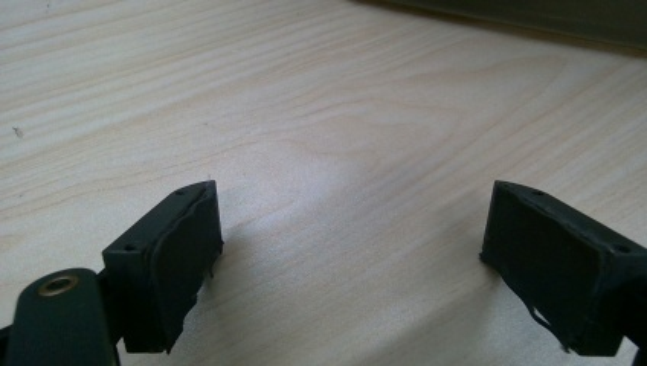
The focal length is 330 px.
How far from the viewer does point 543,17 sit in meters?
0.143

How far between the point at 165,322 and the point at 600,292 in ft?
0.260

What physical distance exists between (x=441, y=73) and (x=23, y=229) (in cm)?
16.1

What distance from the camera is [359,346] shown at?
0.297 feet

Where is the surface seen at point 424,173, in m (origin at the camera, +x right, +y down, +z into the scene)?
(0.035, -0.004, 0.115)

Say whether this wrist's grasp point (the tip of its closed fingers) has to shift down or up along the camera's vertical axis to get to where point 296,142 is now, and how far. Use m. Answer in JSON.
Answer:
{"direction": "up", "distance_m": 0.022}

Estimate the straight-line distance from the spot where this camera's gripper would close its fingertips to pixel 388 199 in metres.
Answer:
0.013

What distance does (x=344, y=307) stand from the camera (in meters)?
0.095

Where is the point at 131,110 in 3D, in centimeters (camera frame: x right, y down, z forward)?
(-7.5, -2.9, 12.9)

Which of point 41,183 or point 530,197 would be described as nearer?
point 530,197

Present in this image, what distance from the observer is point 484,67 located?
0.453 feet

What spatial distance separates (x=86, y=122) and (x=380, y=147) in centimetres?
11.3

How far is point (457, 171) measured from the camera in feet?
0.378

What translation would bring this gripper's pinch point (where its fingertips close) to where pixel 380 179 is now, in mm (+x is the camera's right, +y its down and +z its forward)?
(10, -9, 1)

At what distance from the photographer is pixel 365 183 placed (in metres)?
0.114

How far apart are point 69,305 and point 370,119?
0.340 feet

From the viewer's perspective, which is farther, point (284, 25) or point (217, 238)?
point (284, 25)

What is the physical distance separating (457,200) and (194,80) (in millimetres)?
112

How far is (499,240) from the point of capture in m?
0.084

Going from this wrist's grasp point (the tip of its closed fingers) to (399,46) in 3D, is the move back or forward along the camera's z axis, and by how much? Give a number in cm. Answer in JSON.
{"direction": "forward", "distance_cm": 3.1}

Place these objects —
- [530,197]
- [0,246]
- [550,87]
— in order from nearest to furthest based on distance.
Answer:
[530,197] → [0,246] → [550,87]

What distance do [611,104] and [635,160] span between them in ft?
0.085

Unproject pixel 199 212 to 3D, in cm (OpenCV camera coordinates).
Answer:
(-2.9, 0.7, 7.7)

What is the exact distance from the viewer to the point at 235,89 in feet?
0.439

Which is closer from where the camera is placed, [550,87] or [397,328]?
[397,328]

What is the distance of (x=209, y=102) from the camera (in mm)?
131

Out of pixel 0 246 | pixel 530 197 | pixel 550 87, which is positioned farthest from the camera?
pixel 550 87
